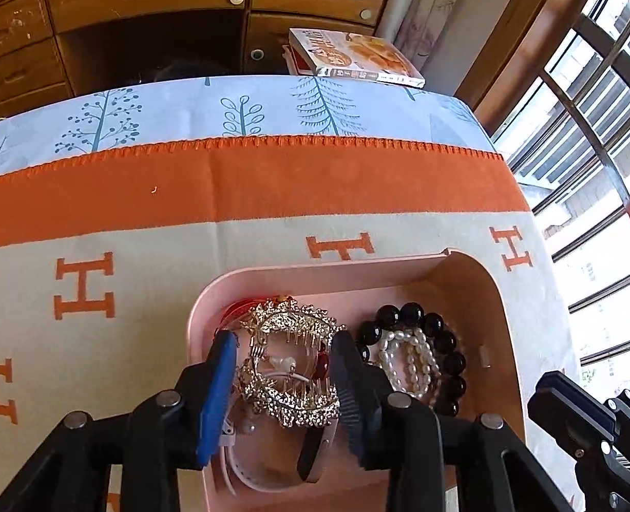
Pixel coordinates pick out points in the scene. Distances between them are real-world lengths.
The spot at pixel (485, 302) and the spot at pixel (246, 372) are 148 millimetres apart.
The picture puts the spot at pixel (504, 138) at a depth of 724 millimetres.
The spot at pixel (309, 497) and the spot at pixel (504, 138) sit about 916 millimetres from each other.
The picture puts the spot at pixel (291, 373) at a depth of 148 millimetres.
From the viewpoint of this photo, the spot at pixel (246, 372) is 140 millimetres away.
